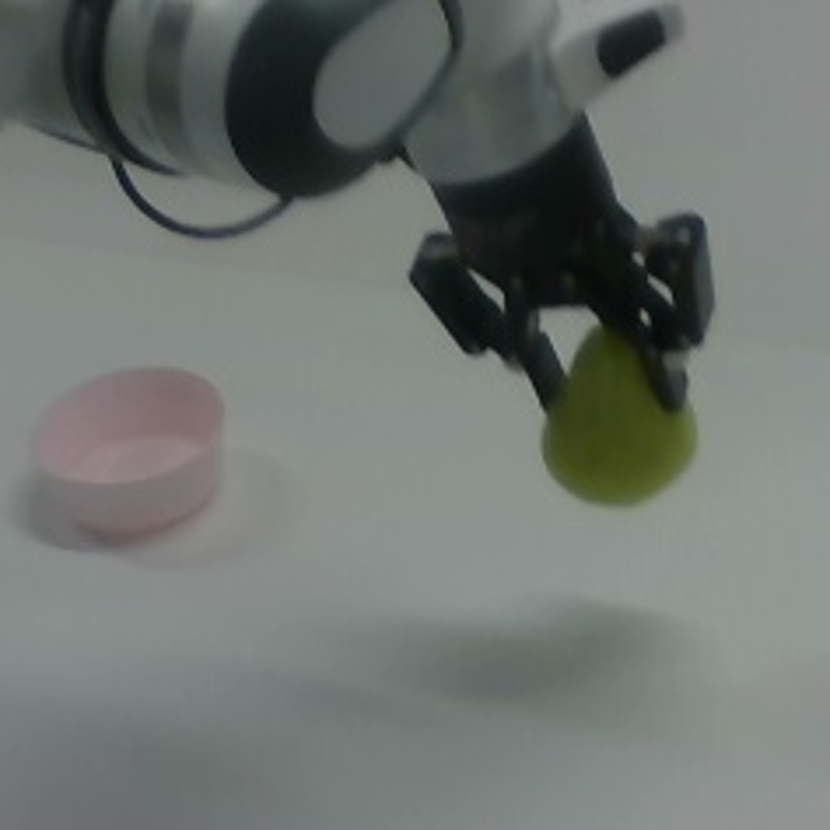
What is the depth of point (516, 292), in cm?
96.1
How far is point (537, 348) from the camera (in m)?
1.014
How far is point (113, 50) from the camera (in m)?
0.806
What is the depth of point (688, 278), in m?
0.927
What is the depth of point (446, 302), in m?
0.994
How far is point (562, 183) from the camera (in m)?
0.897
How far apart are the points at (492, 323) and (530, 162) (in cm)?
13.5
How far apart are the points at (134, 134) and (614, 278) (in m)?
0.243
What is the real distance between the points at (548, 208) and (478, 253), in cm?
4.2
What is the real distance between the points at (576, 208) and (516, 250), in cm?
3.1
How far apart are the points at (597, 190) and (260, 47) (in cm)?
21.3
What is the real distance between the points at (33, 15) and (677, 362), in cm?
34.3
